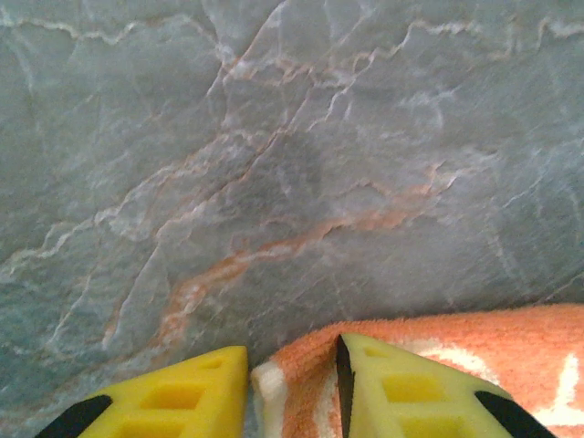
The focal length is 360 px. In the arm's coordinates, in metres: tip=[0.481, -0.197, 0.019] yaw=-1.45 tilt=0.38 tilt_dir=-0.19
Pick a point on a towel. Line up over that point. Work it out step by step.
Towel: at (526, 350)
Going straight down, the gripper lands at: (292, 352)
Offset right in the image ≈ 0.060 m
Offset up in the image ≈ 0.000 m
Image right, in the arm's axes = (cos(yaw), sin(yaw)) = (cos(-1.45), sin(-1.45)) = (0.121, -0.993)
Image up, in the arm's axes = (-sin(yaw), cos(yaw)) = (0.993, 0.121)
Move = offset right × image right + offset up × image up = 0.060 × (0.121, -0.993) + 0.000 × (0.993, 0.121) = (0.007, -0.060) m
Target = tip + move = (0.481, -0.197) + (0.007, -0.060) = (0.488, -0.257) m
Length of the move = √(0.007² + (-0.060)²) = 0.060 m
Already lined up (within 0.02 m)? 0.060 ≥ 0.02, so no
